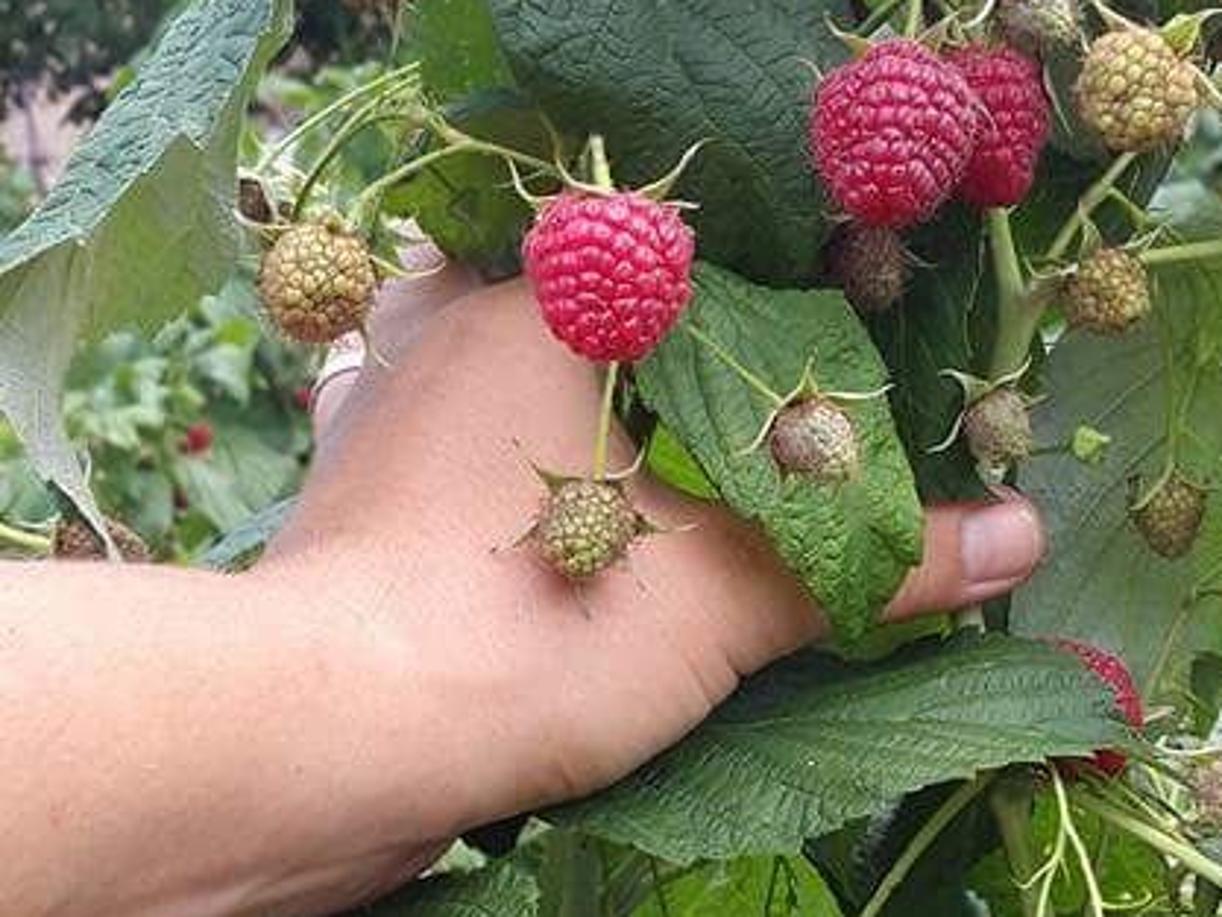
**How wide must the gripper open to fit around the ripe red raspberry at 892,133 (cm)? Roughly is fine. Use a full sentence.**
A gripper closing on the ripe red raspberry at 892,133 needs an opening of about 2cm.

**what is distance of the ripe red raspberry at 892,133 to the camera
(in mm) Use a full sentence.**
The camera sees the ripe red raspberry at 892,133 at a depth of 497mm.

